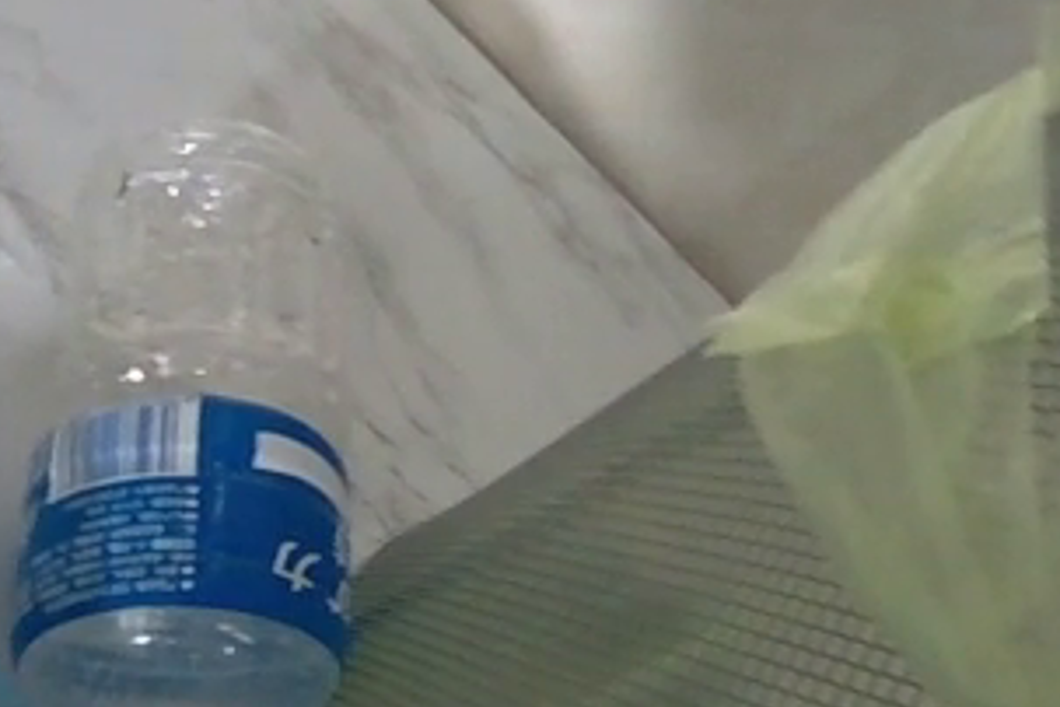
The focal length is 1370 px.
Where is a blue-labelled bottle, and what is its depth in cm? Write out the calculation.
Position in the image: (180, 624)
Edge pixels: (24, 503), (345, 534)
Apparent size = sqrt((345 - 24)^2 + (534 - 503)^2) = 322 px
Real size: about 6.0 cm
Depth = focal length * real size / apparent size = 1370 * 6.0 / 322 = 25.5 cm
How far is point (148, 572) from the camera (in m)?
0.238
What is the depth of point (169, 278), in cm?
27.4
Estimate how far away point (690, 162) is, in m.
0.548
